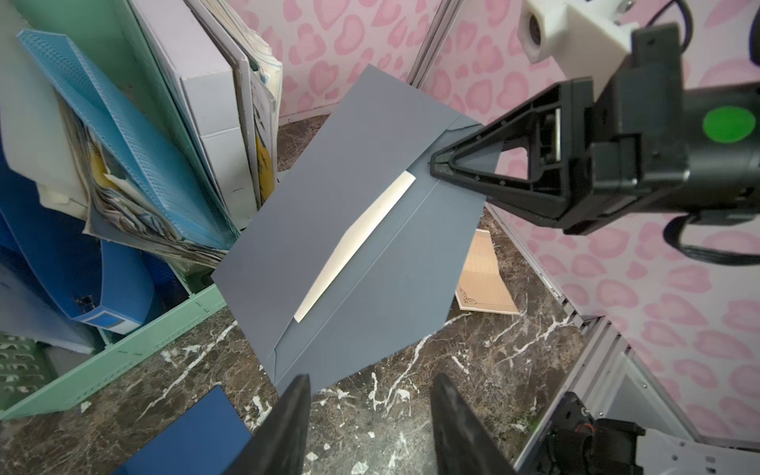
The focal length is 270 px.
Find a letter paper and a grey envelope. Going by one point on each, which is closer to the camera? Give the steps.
Letter paper: at (358, 242), depth ≈ 18.3 cm
Grey envelope: at (308, 197), depth ≈ 20.5 cm
Depths: 18.3 < 20.5
Answer: letter paper
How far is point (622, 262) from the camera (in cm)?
55.0
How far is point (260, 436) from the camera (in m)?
0.067
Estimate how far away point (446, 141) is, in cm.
18.2
